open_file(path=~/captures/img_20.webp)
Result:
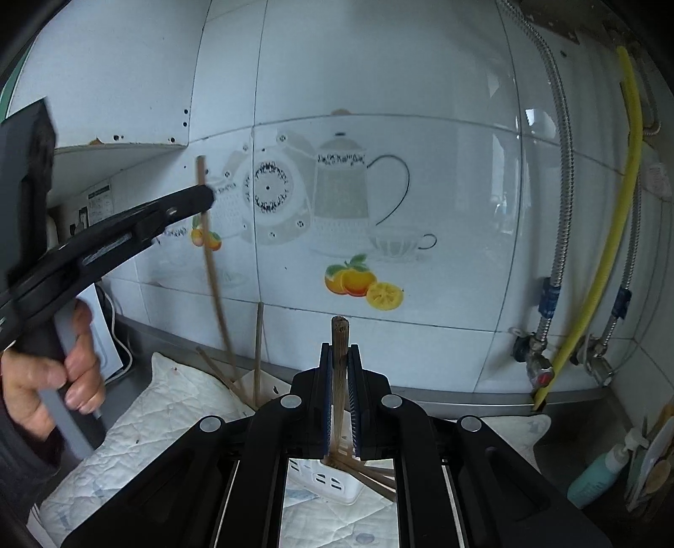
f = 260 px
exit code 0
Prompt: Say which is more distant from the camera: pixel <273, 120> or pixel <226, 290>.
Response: Pixel <226, 290>.

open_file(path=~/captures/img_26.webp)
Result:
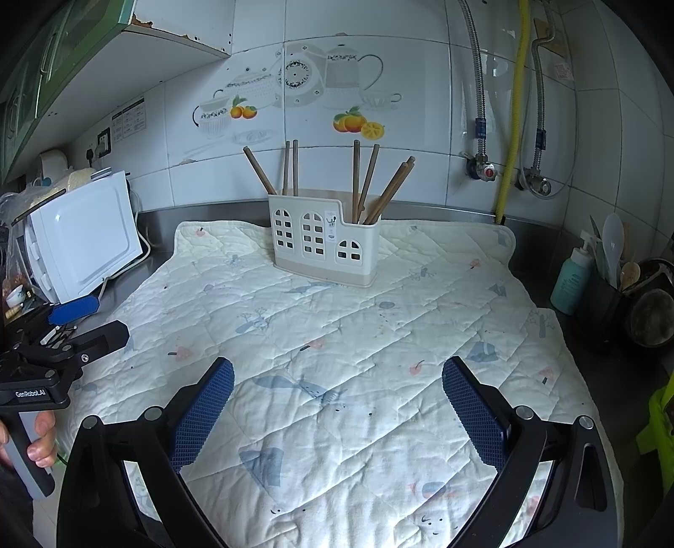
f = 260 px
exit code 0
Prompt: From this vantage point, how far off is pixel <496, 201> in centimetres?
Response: About 45.3 cm.

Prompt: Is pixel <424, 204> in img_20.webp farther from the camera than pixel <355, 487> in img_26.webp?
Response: Yes.

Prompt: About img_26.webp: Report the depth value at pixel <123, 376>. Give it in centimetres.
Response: About 23.9 cm.

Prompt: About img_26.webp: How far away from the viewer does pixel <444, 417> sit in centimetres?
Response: About 21.5 cm.

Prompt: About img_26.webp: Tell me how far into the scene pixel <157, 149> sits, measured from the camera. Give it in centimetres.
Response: About 48.7 cm.

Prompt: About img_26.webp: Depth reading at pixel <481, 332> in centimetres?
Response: About 31.8 cm.

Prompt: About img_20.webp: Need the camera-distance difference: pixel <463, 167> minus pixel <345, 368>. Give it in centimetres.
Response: About 11.8 cm.

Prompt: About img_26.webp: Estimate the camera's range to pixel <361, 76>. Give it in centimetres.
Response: About 37.2 cm.

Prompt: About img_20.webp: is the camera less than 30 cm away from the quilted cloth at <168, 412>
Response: No.

